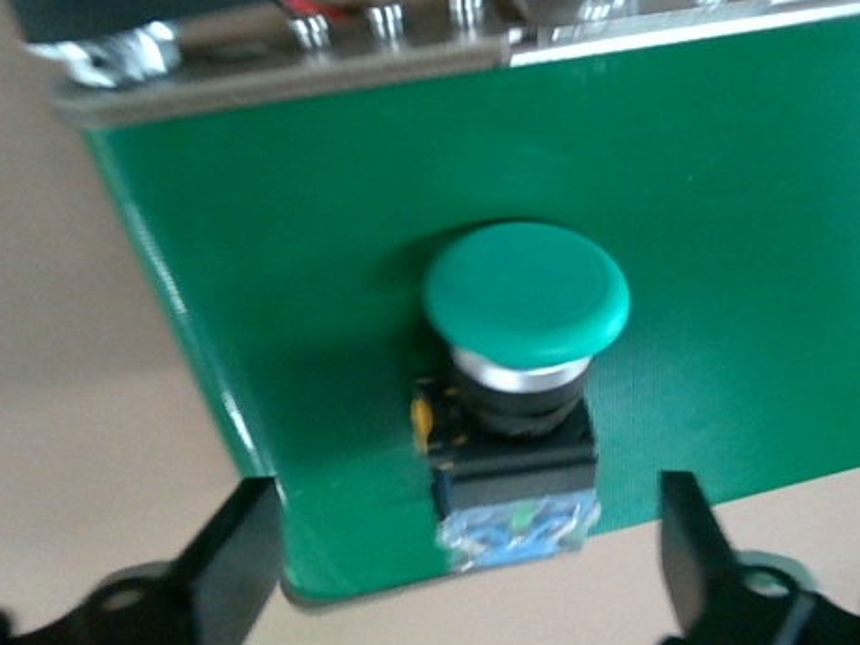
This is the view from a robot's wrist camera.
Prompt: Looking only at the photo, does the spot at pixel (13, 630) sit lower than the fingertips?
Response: Yes.

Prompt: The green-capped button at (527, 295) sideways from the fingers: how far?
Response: Right 1.2 cm.

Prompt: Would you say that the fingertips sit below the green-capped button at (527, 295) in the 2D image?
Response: Yes.

